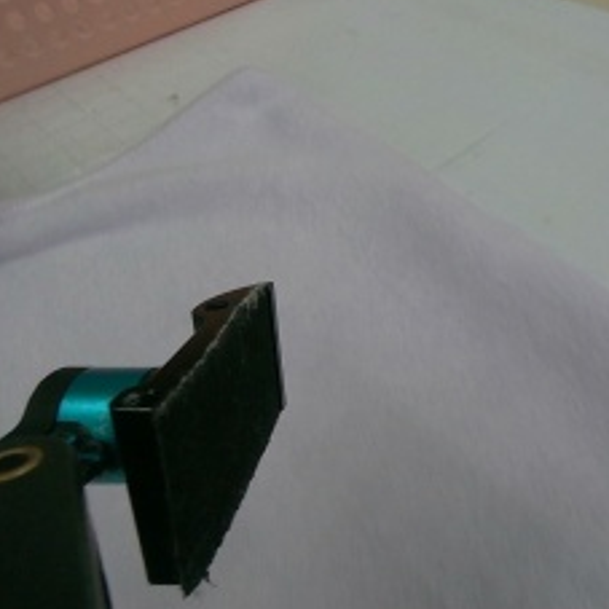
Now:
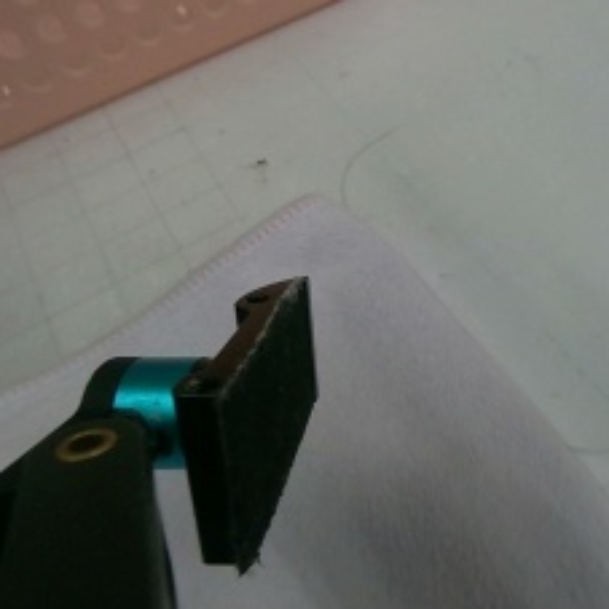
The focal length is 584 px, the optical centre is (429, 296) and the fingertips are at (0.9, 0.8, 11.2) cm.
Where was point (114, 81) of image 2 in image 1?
[72, 59]
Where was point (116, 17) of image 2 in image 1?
[87, 7]
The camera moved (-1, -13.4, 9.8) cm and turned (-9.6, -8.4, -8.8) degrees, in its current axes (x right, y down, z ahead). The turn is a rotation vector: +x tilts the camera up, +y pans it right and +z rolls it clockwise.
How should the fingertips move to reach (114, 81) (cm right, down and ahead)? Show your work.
Match in image 1: (72, 59)
Lens distortion: small
Corrected for the turn = (72, 59) rotated by (9.6, 8.4, 8.8) degrees = (202, -90)
Parallax in y = -90 − 81 = -171 px
Pixels from centre = -90 − 296 = -386 px
Depth = (focal length × move down − pixels from centre × move ahead) ÷ parallax = (584 × (-13.4) − (-386) × 9.8) ÷ (-171) = (-7825.6 − (-3782.8)) ÷ (-171) = -4042.8 ÷ (-171) = 23.6 cm
Right of the camera = (x − centre x) × depth ÷ focal length = (114 − 429) × 23.6 ÷ 584 = -12.7 cm
Down from the camera = (y − centre y) × depth ÷ focal length = (81 − 296) × 23.6 ÷ 584 = -8.7 cm
Offset = (right, down, depth) − fingertips = (-12.7, -8.7, 23.6) − (0.9, 0.8, 11.2) = (-13.6, -9.5, 12.4) cm
Between the fingers? no
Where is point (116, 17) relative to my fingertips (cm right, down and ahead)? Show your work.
Match in image 1: (87, 7)
Lens distortion: small
Corrected for the turn = (87, 7) rotated by (9.6, 8.4, 8.8) degrees = (220, -147)
Parallax in y = -147 − 17 = -164 px
Pixels from centre = -147 − 296 = -443 px
Depth = (focal length × move down − pixels from centre × move ahead) ÷ parallax = (584 × (-13.4) − (-443) × 9.8) ÷ (-164) = (-7825.6 − (-4341.4)) ÷ (-164) = -3484.2 ÷ (-164) = 21.2 cm
Right of the camera = (x − centre x) × depth ÷ focal length = (116 − 429) × 21.2 ÷ 584 = -11.4 cm
Down from the camera = (y − centre y) × depth ÷ focal length = (17 − 296) × 21.2 ÷ 584 = -10.1 cm
Offset = (right, down, depth) − fingertips = (-11.4, -10.1, 21.2) − (0.9, 0.8, 11.2) = (-12.3, -10.9, 10.0) cm
Between the fingers? no
